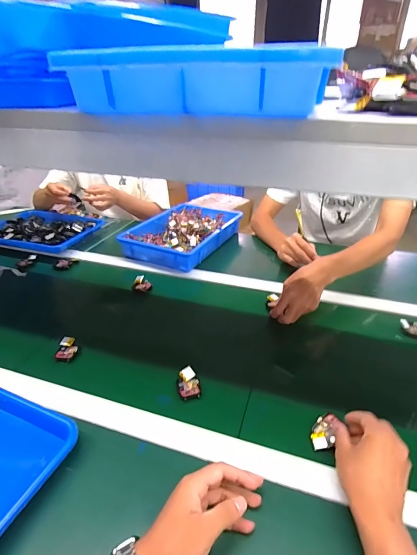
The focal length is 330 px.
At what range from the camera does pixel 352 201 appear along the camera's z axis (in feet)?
3.163

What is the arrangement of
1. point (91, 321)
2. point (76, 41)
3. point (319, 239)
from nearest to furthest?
point (76, 41)
point (319, 239)
point (91, 321)

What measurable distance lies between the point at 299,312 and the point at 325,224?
1.602 feet

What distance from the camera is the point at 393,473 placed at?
0.357 meters

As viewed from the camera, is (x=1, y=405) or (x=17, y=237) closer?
(x=1, y=405)

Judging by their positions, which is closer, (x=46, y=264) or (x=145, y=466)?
(x=145, y=466)

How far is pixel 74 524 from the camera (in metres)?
0.390

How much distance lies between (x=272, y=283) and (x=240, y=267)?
0.419 ft

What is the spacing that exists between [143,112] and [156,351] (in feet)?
3.465

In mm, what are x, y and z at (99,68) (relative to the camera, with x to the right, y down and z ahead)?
(-82, -157, 249)

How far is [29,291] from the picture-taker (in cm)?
182.6

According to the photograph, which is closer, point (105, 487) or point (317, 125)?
point (317, 125)

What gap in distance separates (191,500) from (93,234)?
33.53 inches

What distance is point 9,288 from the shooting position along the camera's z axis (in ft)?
5.692

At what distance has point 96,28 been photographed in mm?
317

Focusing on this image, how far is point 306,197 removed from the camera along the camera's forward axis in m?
1.016

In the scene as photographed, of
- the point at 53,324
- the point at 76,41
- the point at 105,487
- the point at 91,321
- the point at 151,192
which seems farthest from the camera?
the point at 53,324

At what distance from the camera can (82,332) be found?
1377 millimetres

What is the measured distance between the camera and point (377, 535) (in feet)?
1.045

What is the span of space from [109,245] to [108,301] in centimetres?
33.1

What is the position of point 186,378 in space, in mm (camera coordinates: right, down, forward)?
(-36, 169, 553)

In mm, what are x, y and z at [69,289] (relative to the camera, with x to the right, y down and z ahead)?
(-837, 74, 1991)
